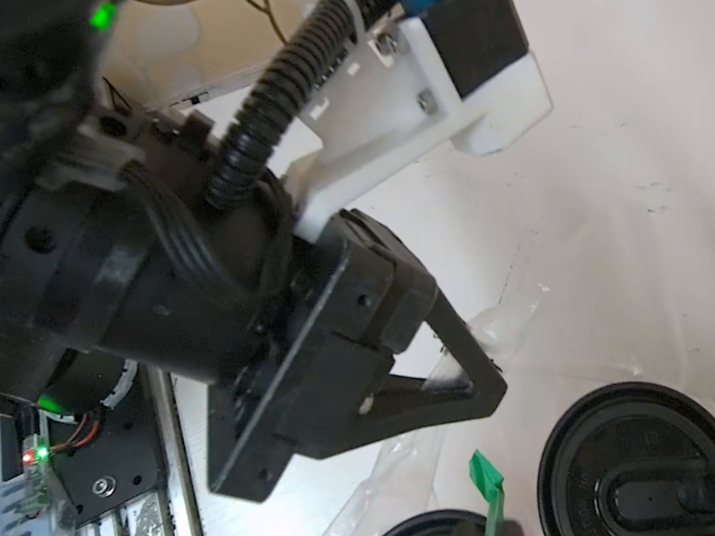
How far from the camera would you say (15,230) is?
14.0 centimetres

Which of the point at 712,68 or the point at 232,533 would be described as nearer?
the point at 232,533

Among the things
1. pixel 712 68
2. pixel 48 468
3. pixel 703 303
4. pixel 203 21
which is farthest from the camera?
pixel 203 21

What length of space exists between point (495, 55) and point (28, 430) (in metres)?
0.452

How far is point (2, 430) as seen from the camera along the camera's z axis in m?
0.466

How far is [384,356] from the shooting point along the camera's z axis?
14.9 cm

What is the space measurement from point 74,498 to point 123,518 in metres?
0.036

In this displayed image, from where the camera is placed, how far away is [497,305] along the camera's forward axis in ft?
1.399

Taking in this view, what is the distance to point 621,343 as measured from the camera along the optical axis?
387 millimetres

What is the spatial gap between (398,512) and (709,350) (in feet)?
0.889

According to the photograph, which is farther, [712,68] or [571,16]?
[571,16]

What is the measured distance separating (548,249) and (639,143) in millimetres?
147

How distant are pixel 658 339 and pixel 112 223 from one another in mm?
390

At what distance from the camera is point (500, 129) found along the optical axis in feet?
0.513

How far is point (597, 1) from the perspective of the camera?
54.9 centimetres

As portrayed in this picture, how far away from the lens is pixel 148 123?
151 mm

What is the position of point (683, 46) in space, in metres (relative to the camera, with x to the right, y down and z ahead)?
(0.356, -0.228, 0.497)

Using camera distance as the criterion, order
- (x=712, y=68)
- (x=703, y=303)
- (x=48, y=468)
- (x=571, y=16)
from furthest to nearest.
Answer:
(x=571, y=16)
(x=712, y=68)
(x=48, y=468)
(x=703, y=303)

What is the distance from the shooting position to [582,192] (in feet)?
1.482

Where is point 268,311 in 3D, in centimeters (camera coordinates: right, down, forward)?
(-2.2, 1.1, 15.0)

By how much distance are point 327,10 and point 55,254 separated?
0.086 metres

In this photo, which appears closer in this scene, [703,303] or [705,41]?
[703,303]

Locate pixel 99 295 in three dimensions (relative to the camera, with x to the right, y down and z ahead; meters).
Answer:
(-0.060, 0.006, 0.145)
